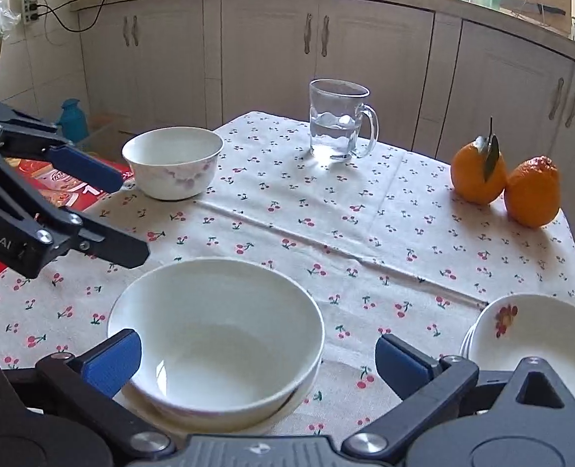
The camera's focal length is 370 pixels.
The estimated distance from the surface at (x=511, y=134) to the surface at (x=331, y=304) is 104 centimetres.
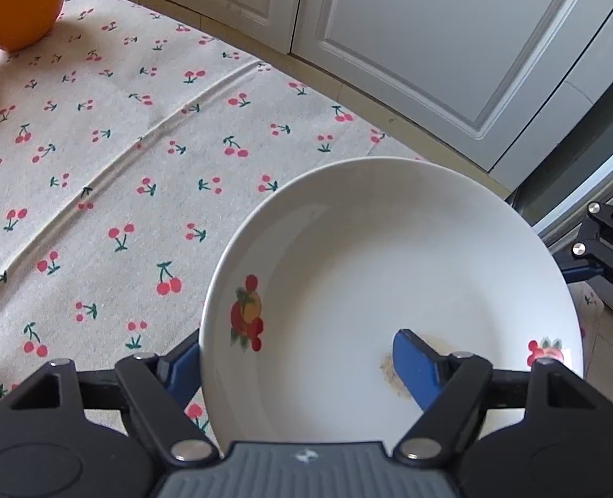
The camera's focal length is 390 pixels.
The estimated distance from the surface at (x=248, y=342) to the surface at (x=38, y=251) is 12 centimetres.
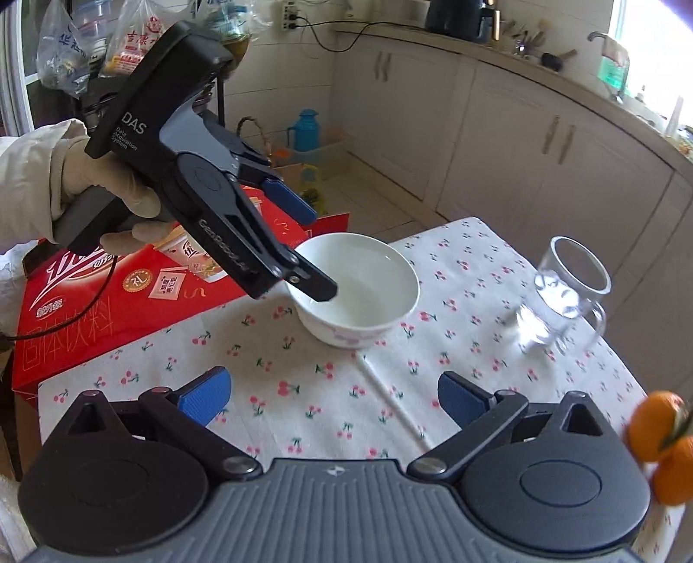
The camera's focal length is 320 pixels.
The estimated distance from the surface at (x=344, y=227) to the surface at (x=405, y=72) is 85 centimetres.
